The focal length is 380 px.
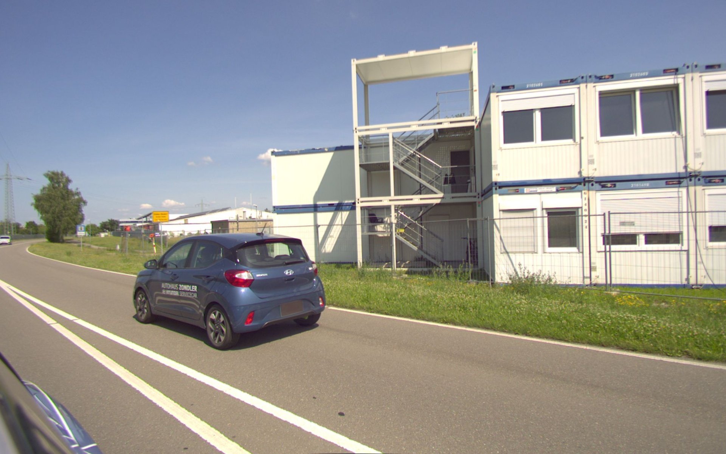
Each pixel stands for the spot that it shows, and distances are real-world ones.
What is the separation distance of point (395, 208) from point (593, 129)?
8703mm

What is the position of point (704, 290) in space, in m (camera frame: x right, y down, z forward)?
(8.35, 1.51, 9.07)

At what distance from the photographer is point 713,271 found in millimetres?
9498

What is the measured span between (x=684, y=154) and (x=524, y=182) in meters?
3.83

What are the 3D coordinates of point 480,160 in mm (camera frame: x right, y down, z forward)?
(4602, -2389, 14168)

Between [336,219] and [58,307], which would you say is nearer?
[58,307]

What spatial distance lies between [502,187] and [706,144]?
194 inches

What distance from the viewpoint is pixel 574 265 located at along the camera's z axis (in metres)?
10.2

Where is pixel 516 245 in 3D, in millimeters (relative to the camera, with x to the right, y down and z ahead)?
(4456, 546, 10544)

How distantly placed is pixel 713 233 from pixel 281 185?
15.9 metres

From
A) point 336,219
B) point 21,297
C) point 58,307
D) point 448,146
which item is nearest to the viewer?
point 58,307

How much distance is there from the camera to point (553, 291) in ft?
25.8

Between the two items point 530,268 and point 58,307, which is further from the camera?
point 530,268

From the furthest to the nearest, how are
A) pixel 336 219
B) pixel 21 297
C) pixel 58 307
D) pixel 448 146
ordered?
pixel 336 219
pixel 448 146
pixel 21 297
pixel 58 307

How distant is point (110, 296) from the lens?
916 cm

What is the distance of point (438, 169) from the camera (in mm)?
16951

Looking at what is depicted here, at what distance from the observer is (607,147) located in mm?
10047

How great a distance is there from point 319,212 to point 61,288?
1025 centimetres

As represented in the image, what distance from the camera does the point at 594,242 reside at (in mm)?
10083

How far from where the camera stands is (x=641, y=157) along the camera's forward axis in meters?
9.84

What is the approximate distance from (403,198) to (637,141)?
24.7ft

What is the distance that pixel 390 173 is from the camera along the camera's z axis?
14940 mm

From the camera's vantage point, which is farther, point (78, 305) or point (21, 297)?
point (21, 297)
